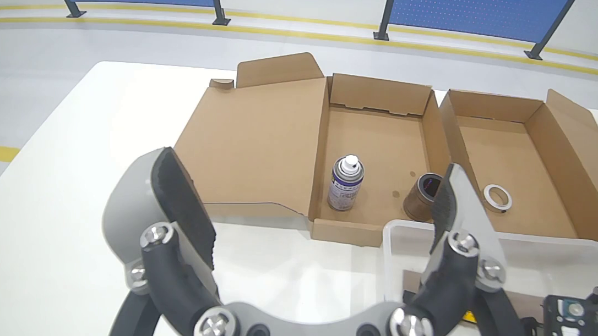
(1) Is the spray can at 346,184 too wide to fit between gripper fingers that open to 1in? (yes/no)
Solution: yes
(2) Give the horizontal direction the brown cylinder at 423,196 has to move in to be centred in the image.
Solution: left
